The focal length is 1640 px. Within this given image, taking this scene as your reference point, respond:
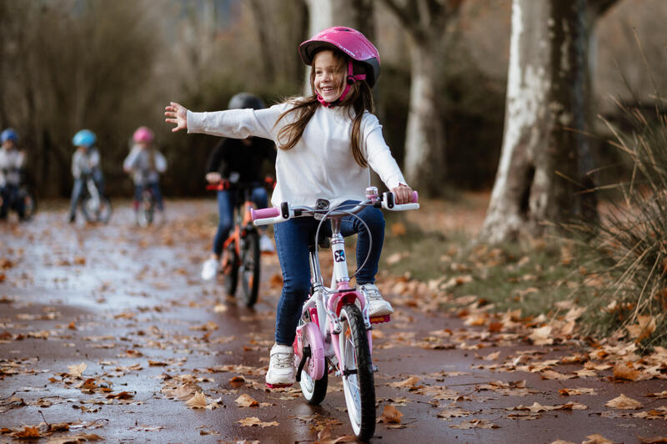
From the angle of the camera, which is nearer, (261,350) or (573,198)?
(261,350)

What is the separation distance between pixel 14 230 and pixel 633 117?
825 inches

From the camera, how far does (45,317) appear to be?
15211mm

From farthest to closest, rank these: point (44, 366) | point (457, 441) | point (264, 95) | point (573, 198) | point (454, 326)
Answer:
point (264, 95)
point (573, 198)
point (454, 326)
point (44, 366)
point (457, 441)

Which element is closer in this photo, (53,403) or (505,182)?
(53,403)

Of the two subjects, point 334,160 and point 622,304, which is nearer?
point 334,160

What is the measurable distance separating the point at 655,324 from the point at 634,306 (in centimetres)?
66

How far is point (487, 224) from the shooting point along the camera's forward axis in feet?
65.8

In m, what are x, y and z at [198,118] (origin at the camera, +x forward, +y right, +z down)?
(8.74, -0.72, -0.55)

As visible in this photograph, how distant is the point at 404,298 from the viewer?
17.9m

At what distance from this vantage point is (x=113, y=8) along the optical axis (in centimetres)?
5084

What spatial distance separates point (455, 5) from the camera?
4719 cm

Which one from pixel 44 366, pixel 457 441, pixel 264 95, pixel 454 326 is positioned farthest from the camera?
pixel 264 95

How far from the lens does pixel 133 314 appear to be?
15914 mm

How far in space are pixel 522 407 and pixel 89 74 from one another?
4274 centimetres

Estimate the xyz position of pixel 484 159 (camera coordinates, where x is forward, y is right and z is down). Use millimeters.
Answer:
(60594, 5598, -2298)

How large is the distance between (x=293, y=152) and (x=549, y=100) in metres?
10.6

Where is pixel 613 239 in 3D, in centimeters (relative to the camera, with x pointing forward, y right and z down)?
(1248, 213, 14)

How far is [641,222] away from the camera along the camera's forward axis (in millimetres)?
12031

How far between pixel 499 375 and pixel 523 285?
5.41m

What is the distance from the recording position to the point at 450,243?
2217 centimetres

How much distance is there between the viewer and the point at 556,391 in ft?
32.9

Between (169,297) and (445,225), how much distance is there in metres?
17.4
